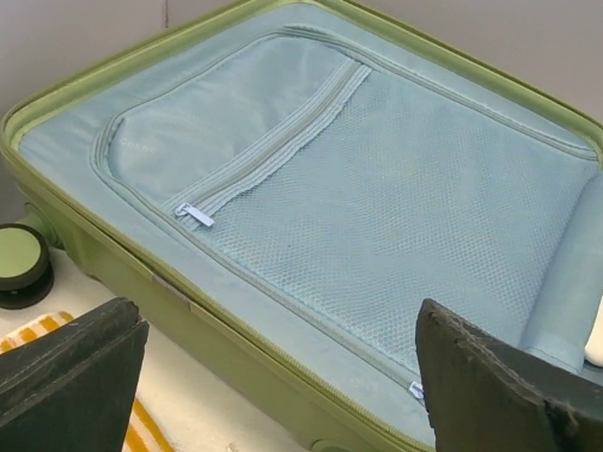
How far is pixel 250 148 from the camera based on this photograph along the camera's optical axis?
0.468 metres

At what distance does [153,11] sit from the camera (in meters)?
0.661

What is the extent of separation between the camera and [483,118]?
1.760 ft

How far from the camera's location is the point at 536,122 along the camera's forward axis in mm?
534

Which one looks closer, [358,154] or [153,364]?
[153,364]

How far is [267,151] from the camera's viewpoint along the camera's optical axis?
18.61 inches

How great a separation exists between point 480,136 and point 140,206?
33.4cm

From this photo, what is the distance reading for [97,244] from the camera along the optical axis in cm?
37.0

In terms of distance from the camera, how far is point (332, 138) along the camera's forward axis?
1.650 feet

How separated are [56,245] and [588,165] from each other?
49.5 centimetres

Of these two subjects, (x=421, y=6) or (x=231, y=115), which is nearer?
(x=231, y=115)

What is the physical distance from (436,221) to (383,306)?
11.1 centimetres

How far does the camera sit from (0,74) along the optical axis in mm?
429

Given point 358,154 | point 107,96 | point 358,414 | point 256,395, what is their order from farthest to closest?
point 358,154 > point 107,96 > point 256,395 > point 358,414

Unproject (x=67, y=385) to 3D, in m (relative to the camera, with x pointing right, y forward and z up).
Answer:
(-0.046, 0.099, -0.031)

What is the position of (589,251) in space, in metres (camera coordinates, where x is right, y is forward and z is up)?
(0.218, 0.393, -0.020)

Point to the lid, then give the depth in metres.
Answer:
[327, 181], 0.463 metres

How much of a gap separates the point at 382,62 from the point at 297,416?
0.398 m
